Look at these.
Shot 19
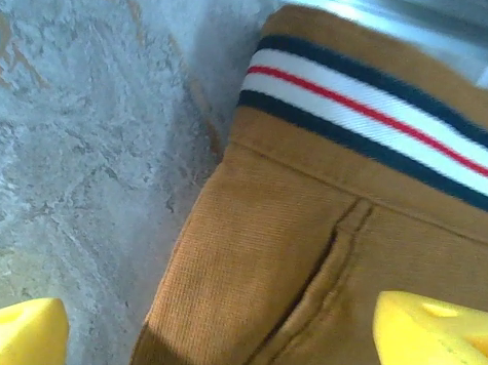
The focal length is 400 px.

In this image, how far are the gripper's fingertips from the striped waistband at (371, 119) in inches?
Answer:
I'd put it at 2.6 inches.
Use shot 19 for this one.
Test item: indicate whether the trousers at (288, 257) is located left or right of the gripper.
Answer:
The trousers at (288, 257)? right.
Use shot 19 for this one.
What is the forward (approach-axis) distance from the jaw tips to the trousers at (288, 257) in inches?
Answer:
About 0.6 inches.
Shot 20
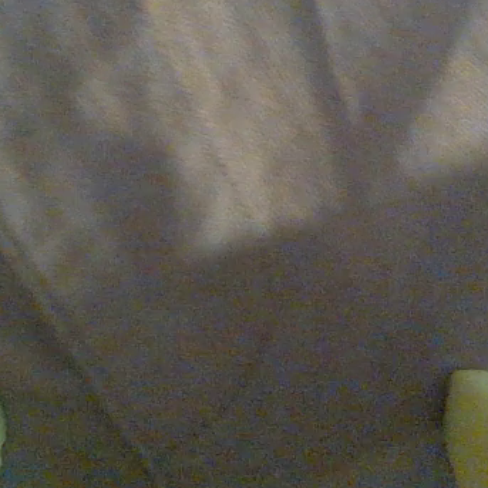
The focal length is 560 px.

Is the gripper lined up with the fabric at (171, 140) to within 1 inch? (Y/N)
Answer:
N
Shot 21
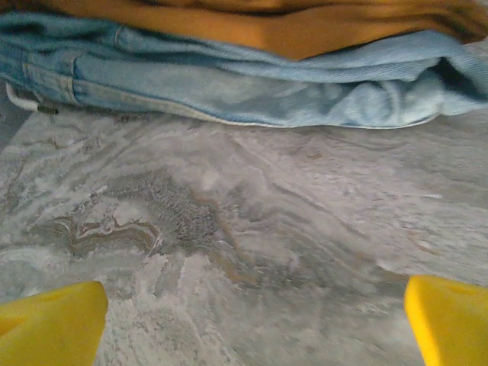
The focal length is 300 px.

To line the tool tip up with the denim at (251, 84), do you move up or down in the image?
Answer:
That's a move up.
